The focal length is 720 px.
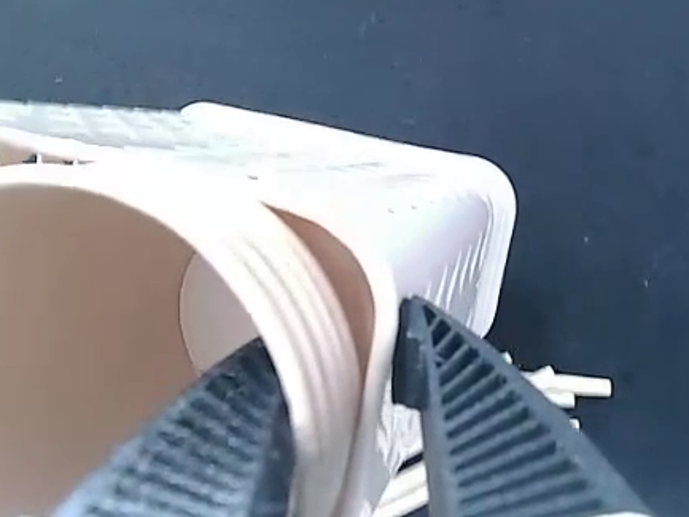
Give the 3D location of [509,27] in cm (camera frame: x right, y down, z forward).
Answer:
(7.7, -10.8, 32.8)

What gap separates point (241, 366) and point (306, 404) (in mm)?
13

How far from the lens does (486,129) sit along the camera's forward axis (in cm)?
30.8

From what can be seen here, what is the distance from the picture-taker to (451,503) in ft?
0.285

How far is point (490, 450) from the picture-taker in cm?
9.4

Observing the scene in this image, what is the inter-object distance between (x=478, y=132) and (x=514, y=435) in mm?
229

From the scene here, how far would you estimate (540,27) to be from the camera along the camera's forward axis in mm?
326

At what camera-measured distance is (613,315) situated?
0.269 m

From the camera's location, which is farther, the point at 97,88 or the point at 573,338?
the point at 97,88

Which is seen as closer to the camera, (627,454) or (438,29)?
(627,454)

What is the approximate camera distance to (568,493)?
0.283 ft

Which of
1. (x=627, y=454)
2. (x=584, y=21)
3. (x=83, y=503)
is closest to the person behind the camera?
(x=83, y=503)

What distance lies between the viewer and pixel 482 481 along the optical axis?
0.089 meters

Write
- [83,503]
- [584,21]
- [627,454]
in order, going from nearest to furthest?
[83,503], [627,454], [584,21]

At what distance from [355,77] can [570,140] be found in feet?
0.334

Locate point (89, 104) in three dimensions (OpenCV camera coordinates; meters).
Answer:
(-0.119, -0.073, 0.345)

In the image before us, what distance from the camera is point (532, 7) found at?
331 mm

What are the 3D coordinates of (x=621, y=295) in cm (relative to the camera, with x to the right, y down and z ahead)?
(10.6, 1.4, 27.2)

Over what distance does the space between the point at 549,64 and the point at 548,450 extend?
0.850 feet

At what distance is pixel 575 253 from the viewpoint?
0.280 meters

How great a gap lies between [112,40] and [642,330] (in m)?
0.279

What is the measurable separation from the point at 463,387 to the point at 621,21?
0.273m

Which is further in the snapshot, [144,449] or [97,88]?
[97,88]
